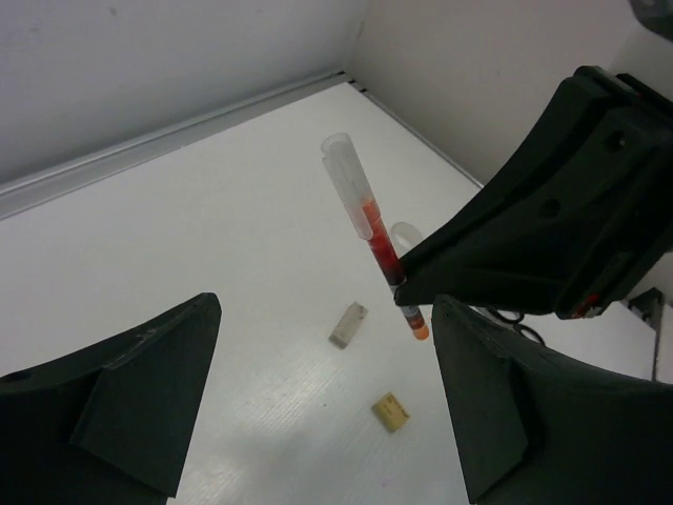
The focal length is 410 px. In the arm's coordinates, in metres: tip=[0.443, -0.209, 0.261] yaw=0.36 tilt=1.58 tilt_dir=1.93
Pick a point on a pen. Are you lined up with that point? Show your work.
Pen: at (342, 163)
Going straight down, the gripper lands at: (226, 466)
Gap right in the picture ≈ -0.005 m (as if seen from straight overhead; perspective puts the point's pixel right of the landing spot)
Gap up in the picture ≈ 0.038 m
Picture right, in the arm's axes = (cos(yaw), sin(yaw)) = (cos(0.36), sin(0.36)) = (0.936, 0.352)
Picture up, in the arm's axes = (-sin(yaw), cos(yaw)) = (-0.352, 0.936)
Move = gap right · picture right + gap up · picture up = -0.005 · (0.936, 0.352) + 0.038 · (-0.352, 0.936) = (-0.018, 0.034) m
Goal = tip + move = (0.443, -0.209) + (-0.018, 0.034) = (0.425, -0.175) m
Length of the move = √((-0.018)² + 0.034²) = 0.038 m
Lined up (within 0.02 m)? 0.038 ≥ 0.02, so no
